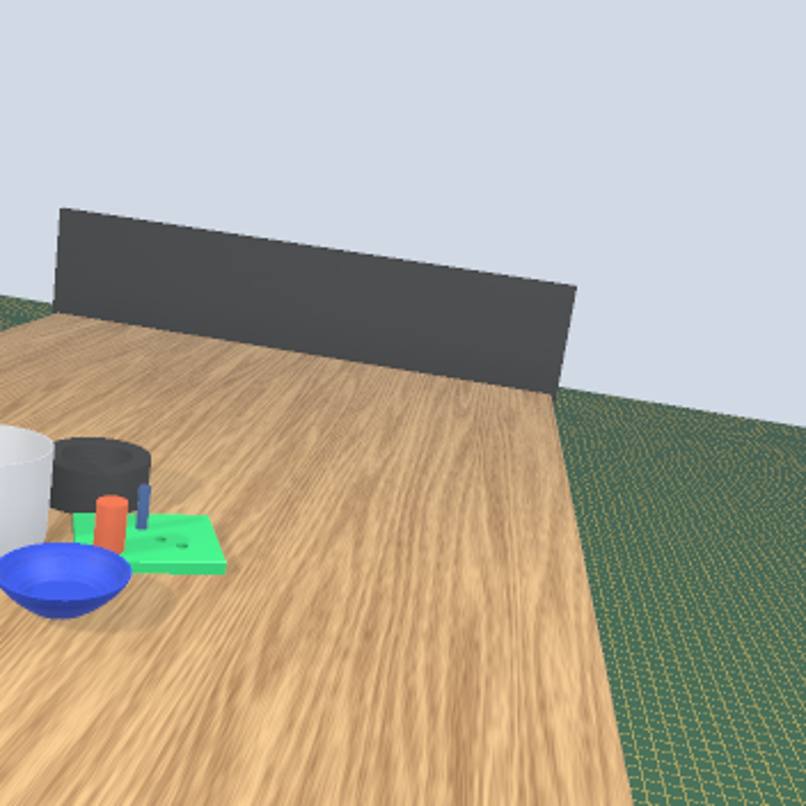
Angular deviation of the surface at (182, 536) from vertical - 90°
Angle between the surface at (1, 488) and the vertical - 0°
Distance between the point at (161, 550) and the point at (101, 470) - 5 inches
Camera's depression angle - 14°
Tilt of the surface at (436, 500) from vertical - 90°
